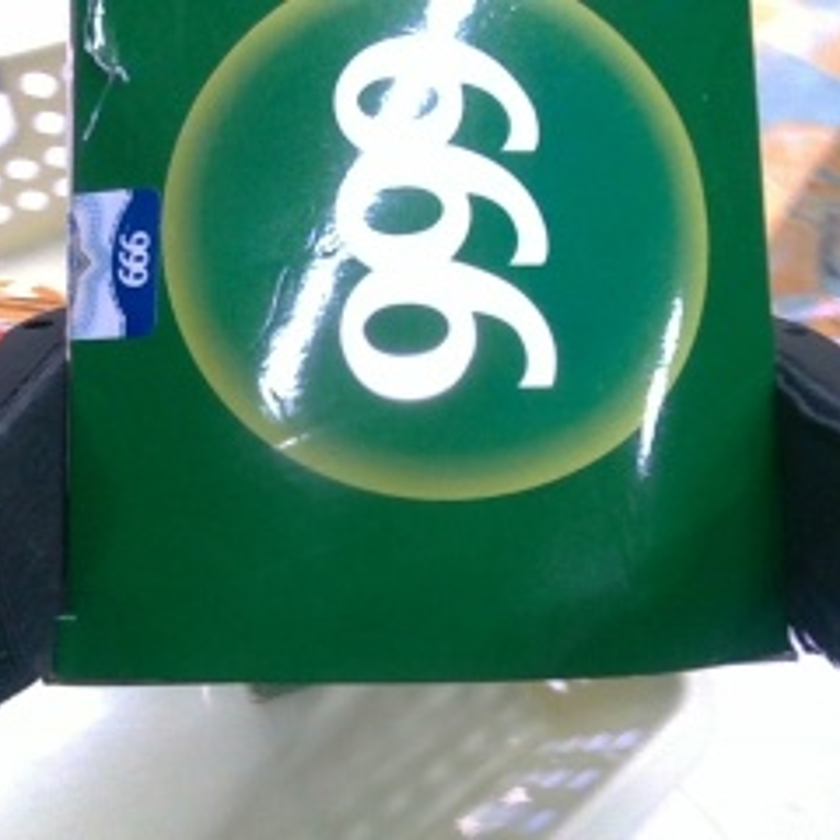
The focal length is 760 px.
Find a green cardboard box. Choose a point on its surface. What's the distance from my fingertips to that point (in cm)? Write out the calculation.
Where the fingertips would meet: pixel (387, 387), depth ≈ 10.8 cm
Green cardboard box: pixel (421, 470), depth ≈ 6.5 cm
Ahead = object depth - fingertip depth = 6.5 - 10.8 = -4.3 cm
Right of the fingertips ≈ 0.1 cm
Down from the fingertips ≈ 0.9 cm
Straight-line distance = sqrt(ahead^2 + right^2 + down^2) = sqrt((-4.3)^2 + 0.1^2 + 0.9^2) = 4.4 cm
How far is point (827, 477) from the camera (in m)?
0.06
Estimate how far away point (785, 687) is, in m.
0.27
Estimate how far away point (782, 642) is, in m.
0.07
